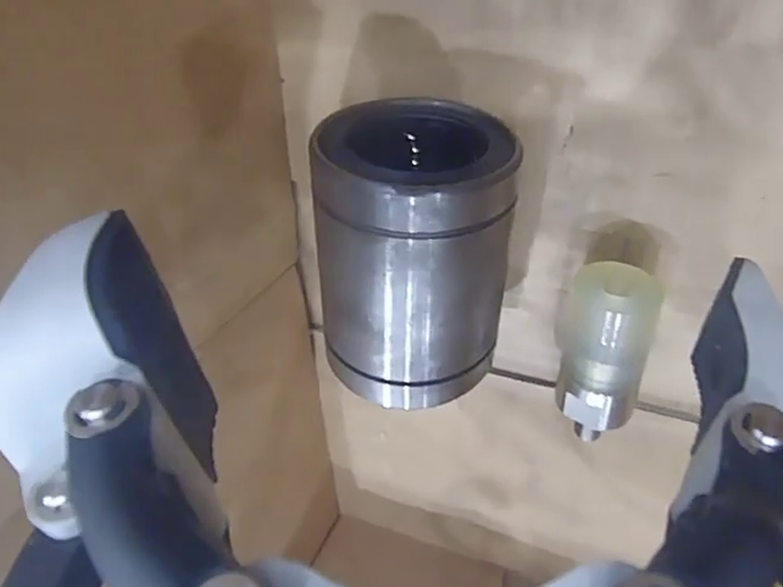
> Which direction, left or right in the image, do you nudge the small translucent fitting seen at (609, 349) to move it farther from the steel cylinder seen at (412, 271)?
right
> Scanning the image column by column from right to left, which do you reach first, the steel cylinder seen at (412, 271) or the small translucent fitting seen at (609, 349)?
the small translucent fitting
